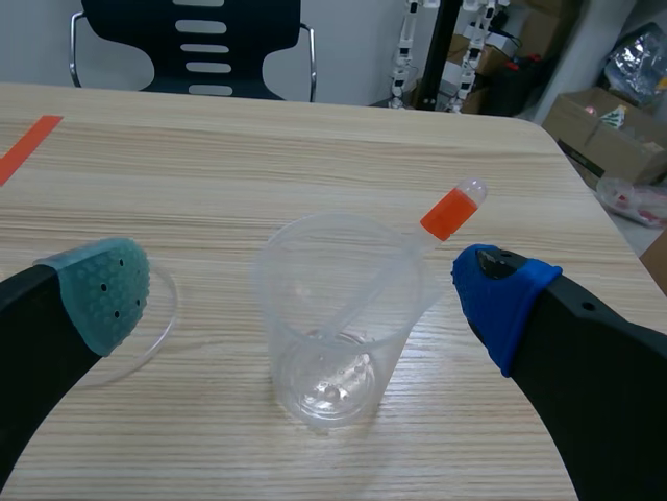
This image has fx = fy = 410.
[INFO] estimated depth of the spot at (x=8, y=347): 0.072 metres
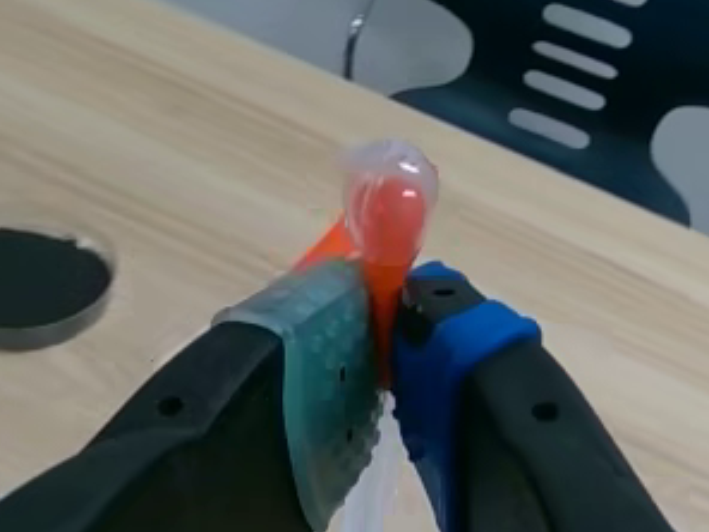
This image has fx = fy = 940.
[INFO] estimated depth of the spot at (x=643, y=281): 0.549 metres
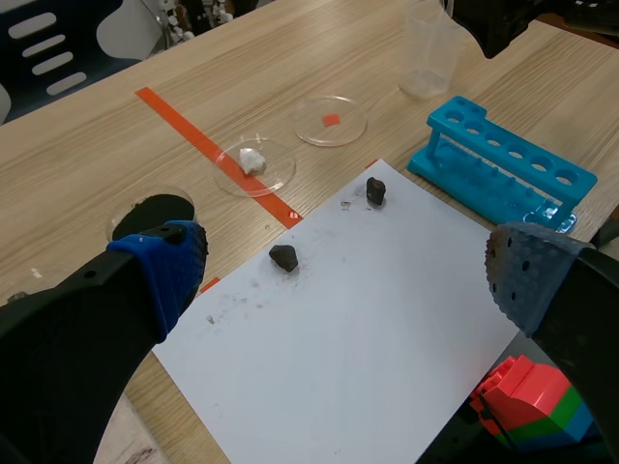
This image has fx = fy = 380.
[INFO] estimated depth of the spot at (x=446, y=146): 0.421 metres
